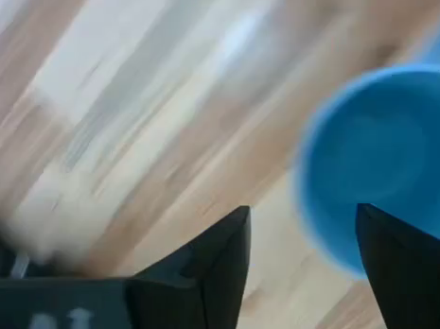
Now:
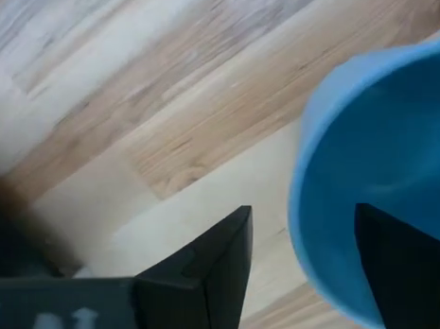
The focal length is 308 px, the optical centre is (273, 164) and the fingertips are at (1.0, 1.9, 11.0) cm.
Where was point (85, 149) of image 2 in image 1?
[140, 226]
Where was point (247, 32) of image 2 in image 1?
[244, 111]
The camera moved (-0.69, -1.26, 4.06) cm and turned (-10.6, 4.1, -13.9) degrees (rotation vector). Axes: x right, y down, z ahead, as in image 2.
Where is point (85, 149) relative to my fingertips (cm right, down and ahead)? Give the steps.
In image 1: (140, 226)
Lens distortion: small
With the camera's turn undone = (140, 226) rotated by (10.6, -4.1, 13.9) degrees = (110, 133)
Parallax in x = 110 − 85 = 25 px
Pixels from centre = 110 − 273 = -163 px
Depth = (focal length × move right − pixels from centre × move ahead) ÷ parallax = (308 × (-0.69) − (-163) × 4.06) ÷ 25 = (-212.52 − (-661.78)) ÷ 25 = 449.26 ÷ 25 = 18.0 cm
Right of the camera = (x − centre x) × depth ÷ focal length = (85 − 273) × 18.0 ÷ 308 = -11.0 cm
Down from the camera = (y − centre y) × depth ÷ focal length = (149 − 164) × 18.0 ÷ 308 = -0.9 cm
From the fingertips = (right, down, depth) − fingertips = (-11.0, -0.9, 18.0) − (1.0, 1.9, 11.0) = (-12.0, -2.8, 7.0) cm
Between the fingers? no
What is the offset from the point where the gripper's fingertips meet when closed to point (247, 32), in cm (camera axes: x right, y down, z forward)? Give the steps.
In image 1: (244, 111)
Lens distortion: small
With the camera's turn undone = (244, 111) rotated by (10.6, -4.1, 13.9) degrees = (241, 41)
Parallax in y = 41 − 32 = 9 px, too small to triangulate
Estimated depth ≈ 15.2 cm
Right of the camera = (x − centre x) × depth ÷ focal length = (247 − 273) × 15.2 ÷ 308 = -1.3 cm
Down from the camera = (y − centre y) × depth ÷ focal length = (32 − 164) × 15.2 ÷ 308 = -6.5 cm
From the fingertips = (right, down, depth) − fingertips = (-1.3, -6.5, 15.2) − (1.0, 1.9, 11.0) = (-2.3, -8.4, 4.2) cm
Between the fingers? no
